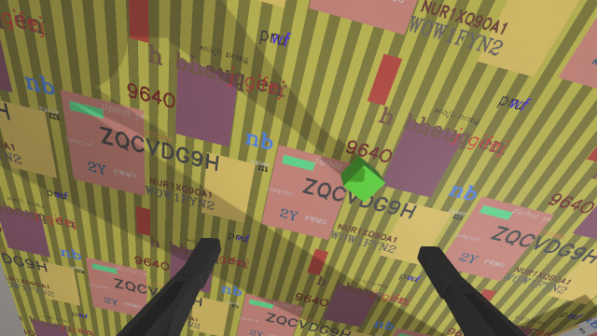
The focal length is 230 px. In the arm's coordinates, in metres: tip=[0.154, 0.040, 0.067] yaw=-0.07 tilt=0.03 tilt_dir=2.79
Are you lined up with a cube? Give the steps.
Cube: at (362, 179)
Spot straight below the gripper: (316, 192)
Error right in the image: about 0.028 m
Error up in the image: about 0.021 m
Image right, in the arm's axes = (cos(yaw), sin(yaw)) = (cos(-0.07), sin(-0.07)) = (0.998, -0.070)
Image up, in the arm's axes = (-sin(yaw), cos(yaw)) = (0.070, 0.998)
Move = error right * image right + error up * image up = 0.028 * (0.998, -0.070) + 0.021 * (0.070, 0.998) = (0.029, 0.019) m
Goal = tip + move = (0.154, 0.040) + (0.029, 0.019) = (0.183, 0.059) m
Distance to move = sqrt(0.029^2 + 0.019^2) = 0.035 m
Lined up (within 0.02 m)? 0.035 >= 0.02, so no
